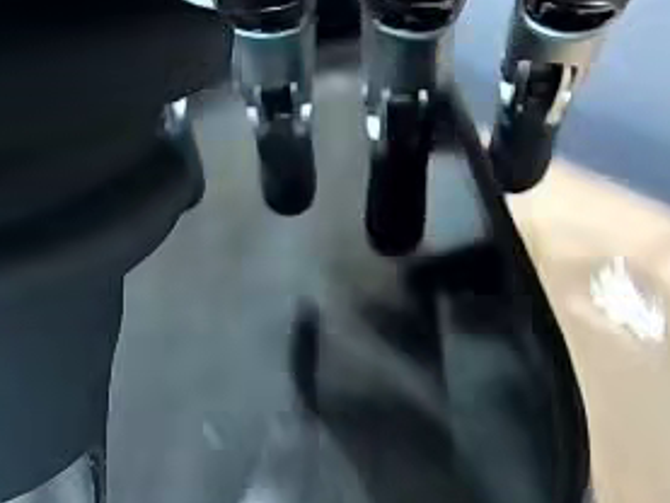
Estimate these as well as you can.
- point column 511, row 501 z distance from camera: 5.1 inches
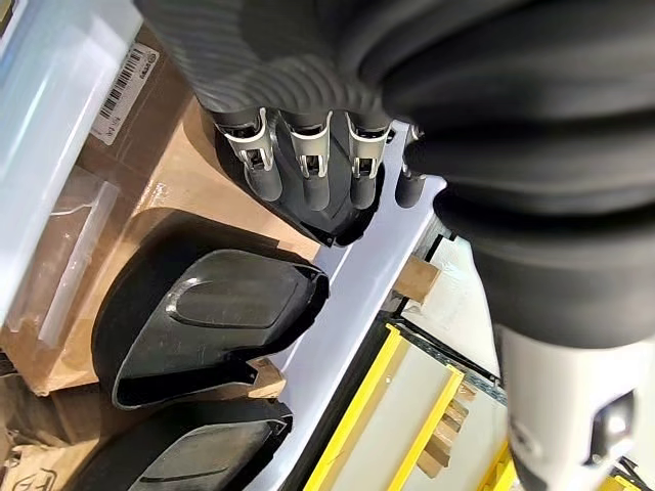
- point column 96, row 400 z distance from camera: 11.9 inches
